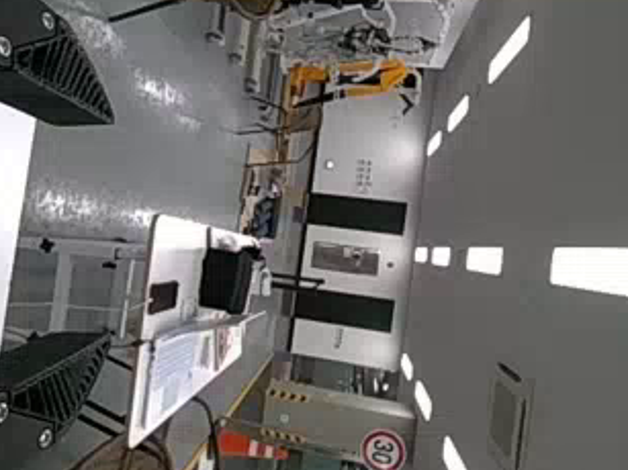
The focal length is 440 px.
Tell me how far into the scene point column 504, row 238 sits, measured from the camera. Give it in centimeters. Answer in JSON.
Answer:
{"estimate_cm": 459.7}
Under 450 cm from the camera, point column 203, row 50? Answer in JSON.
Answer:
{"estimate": true}
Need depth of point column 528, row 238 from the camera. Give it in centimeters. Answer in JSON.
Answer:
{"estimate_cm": 401.3}
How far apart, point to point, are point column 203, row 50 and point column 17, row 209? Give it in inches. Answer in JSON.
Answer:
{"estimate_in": 113.2}
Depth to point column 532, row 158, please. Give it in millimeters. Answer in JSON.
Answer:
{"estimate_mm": 4138}
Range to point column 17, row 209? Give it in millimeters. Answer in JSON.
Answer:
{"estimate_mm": 520}
